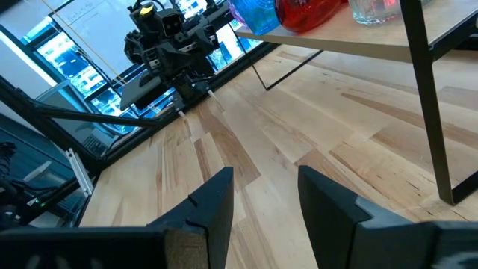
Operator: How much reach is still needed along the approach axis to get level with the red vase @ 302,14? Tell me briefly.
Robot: Still 6.7 inches.
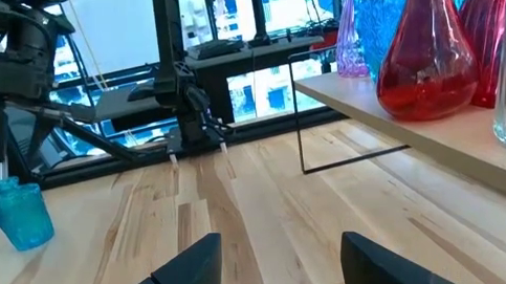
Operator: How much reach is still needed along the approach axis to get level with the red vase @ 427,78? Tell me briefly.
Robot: Still 5.4 inches.
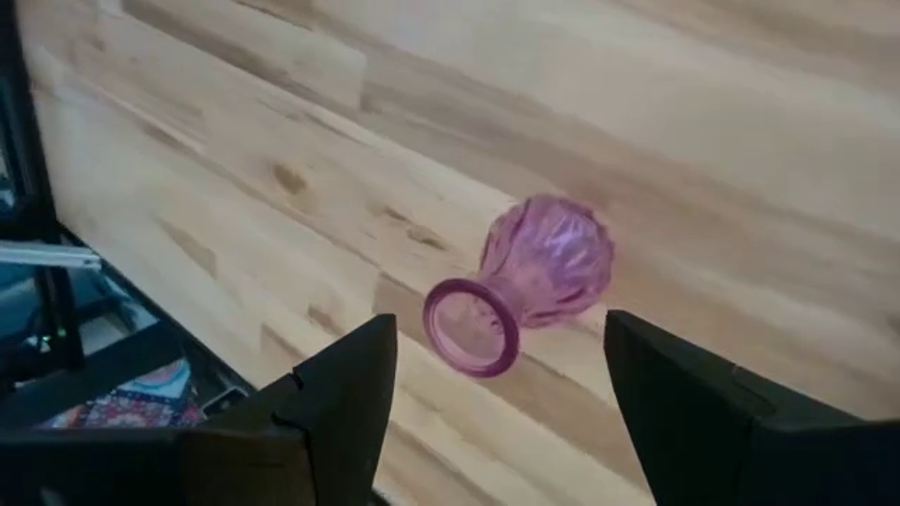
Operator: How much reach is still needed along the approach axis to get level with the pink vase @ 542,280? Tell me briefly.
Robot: Still 2.8 inches.
